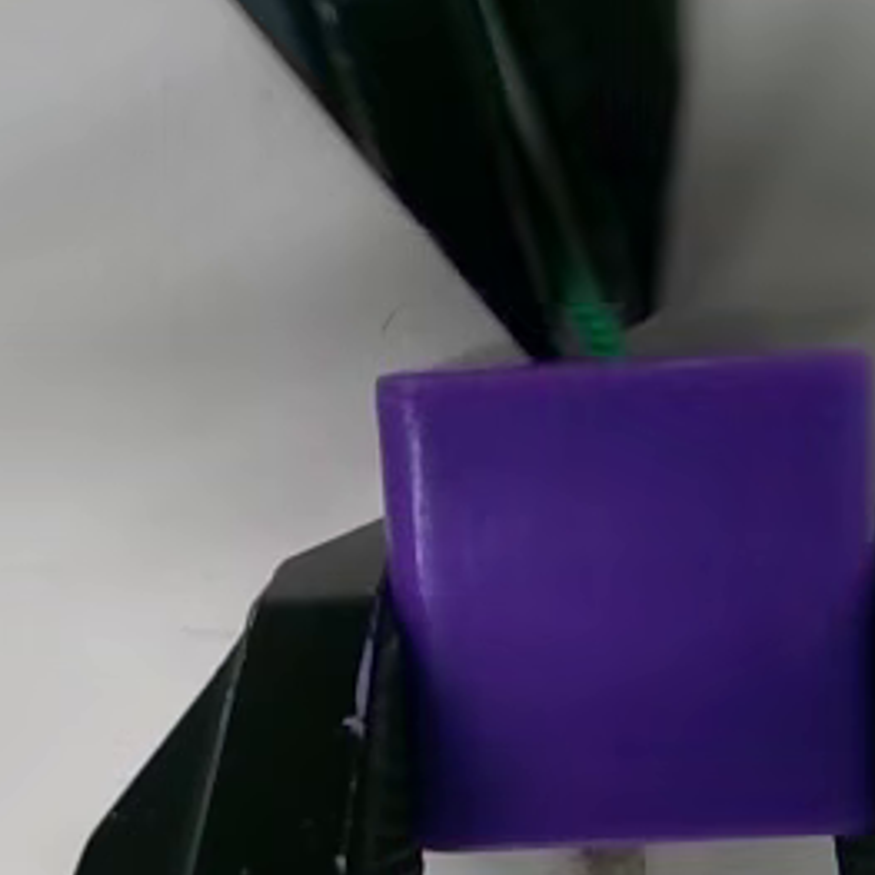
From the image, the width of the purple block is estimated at 2.8 centimeters.
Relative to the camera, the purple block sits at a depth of 7.5 centimeters.
